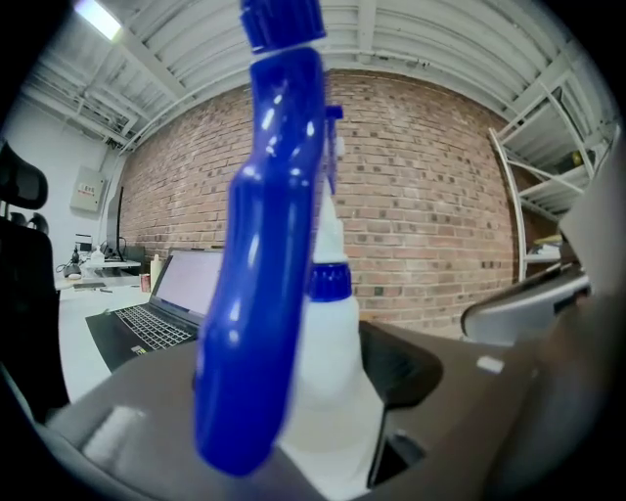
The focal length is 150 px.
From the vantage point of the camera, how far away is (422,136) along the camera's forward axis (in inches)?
24.01

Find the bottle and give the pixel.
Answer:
[329, 372]

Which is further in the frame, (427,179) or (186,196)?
(186,196)

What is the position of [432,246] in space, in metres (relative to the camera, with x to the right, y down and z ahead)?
(0.550, -0.018, 0.581)

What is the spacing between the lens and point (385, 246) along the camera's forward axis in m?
0.606

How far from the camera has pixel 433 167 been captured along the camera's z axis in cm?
59.7

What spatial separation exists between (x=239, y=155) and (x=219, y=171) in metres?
0.152

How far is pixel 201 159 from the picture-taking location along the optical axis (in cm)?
75.7

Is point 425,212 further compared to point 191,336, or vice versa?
point 425,212

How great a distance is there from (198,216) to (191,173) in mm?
355

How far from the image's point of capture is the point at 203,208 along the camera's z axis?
723mm

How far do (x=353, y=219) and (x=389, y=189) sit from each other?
23.5 centimetres

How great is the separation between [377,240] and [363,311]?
31.6 cm

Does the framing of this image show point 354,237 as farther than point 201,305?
Yes

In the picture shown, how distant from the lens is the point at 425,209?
1.949 feet

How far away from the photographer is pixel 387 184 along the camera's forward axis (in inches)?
24.43

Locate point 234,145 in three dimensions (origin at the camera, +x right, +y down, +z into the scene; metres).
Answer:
(-0.492, -0.642, 0.728)

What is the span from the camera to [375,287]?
0.599 meters
